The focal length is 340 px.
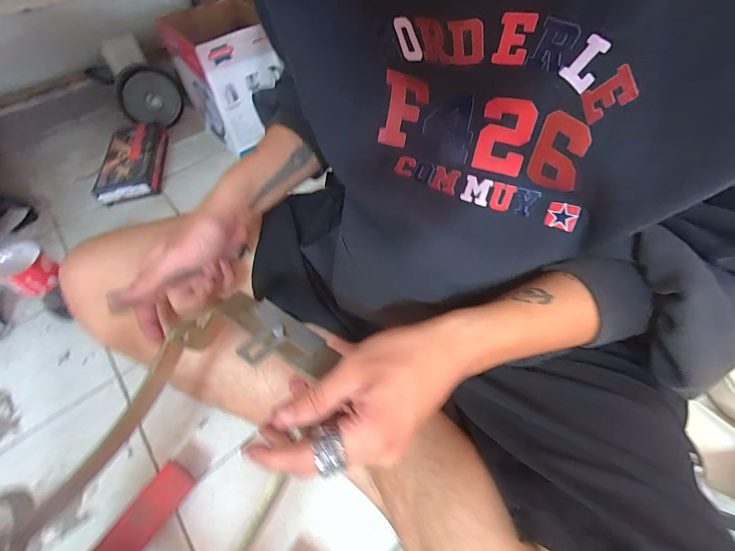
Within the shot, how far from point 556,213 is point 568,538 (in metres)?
0.22

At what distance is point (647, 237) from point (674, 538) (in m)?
0.19

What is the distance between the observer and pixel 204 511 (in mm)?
385

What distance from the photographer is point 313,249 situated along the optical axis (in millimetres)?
381

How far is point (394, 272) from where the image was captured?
0.31 metres

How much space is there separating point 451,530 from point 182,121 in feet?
3.05

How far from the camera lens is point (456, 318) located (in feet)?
0.78

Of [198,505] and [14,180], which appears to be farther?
[14,180]

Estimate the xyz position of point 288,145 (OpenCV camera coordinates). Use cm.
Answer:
(-8.7, -14.3, 37.9)

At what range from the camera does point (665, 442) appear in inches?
10.19

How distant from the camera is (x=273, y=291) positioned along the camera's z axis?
0.39 metres

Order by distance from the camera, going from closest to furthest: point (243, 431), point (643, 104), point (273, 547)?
1. point (643, 104)
2. point (273, 547)
3. point (243, 431)

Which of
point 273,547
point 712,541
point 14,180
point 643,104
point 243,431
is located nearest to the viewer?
point 643,104

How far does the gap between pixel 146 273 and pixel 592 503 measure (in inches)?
15.11

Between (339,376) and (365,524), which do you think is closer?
(339,376)

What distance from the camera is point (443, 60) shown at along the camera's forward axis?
8.80 inches

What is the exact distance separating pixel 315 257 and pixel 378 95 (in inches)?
6.94

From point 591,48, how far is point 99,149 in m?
1.03

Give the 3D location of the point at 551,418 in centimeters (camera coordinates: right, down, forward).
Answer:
(15.6, 12.1, 29.0)

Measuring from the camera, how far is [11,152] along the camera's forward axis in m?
0.71

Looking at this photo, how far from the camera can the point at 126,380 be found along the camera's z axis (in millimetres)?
480

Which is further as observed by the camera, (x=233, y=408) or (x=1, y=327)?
(x=1, y=327)

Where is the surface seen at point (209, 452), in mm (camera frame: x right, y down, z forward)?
(-194, 217, 421)
